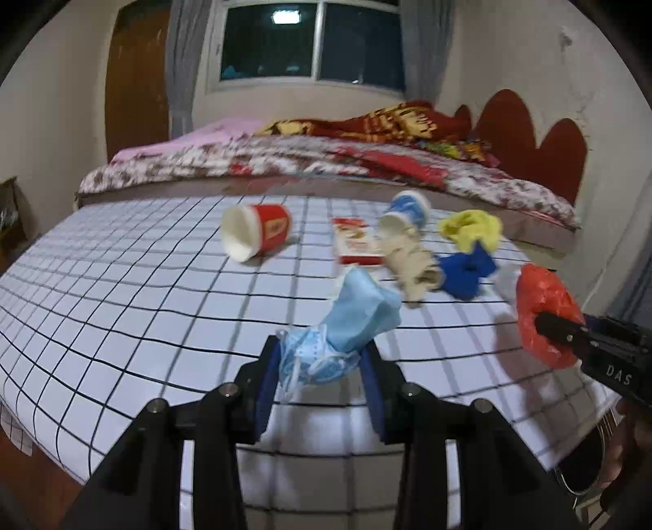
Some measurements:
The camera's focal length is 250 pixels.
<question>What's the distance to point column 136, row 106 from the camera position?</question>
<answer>About 1.32 meters from the camera.</answer>
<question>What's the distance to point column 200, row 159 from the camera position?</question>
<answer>About 0.52 meters from the camera.</answer>
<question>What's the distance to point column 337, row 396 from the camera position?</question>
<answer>About 0.16 meters from the camera.</answer>
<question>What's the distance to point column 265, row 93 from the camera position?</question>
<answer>About 1.52 meters from the camera.</answer>
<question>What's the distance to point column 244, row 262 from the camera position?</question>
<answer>About 0.29 meters from the camera.</answer>
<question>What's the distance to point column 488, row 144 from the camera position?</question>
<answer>About 1.14 meters from the camera.</answer>
